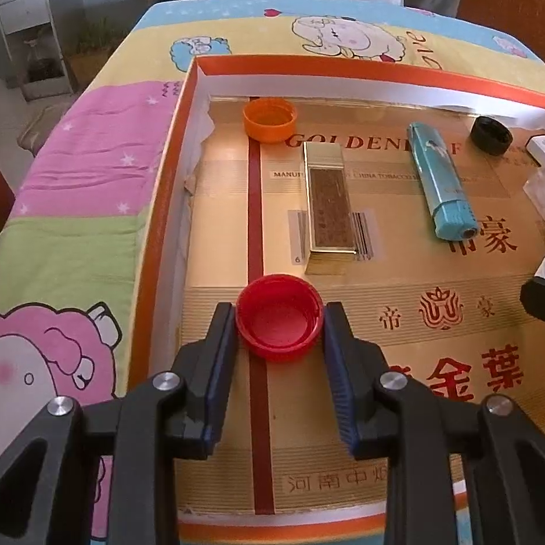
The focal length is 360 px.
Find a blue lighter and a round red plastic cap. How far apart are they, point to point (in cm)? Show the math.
Blue lighter: at (450, 210), depth ≈ 15.2 cm
Round red plastic cap: at (279, 309), depth ≈ 13.1 cm
Gap in the image plane ≈ 8.8 cm
Depth gap = 15.2 − 13.1 = 2.1 cm
Straight-line distance = √(gap in the image plane² + depth gap²) = √(8.8² + 2.1²) = 9.0 cm
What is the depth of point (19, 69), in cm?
141.2
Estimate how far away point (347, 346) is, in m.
0.094
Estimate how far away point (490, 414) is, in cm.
6.2
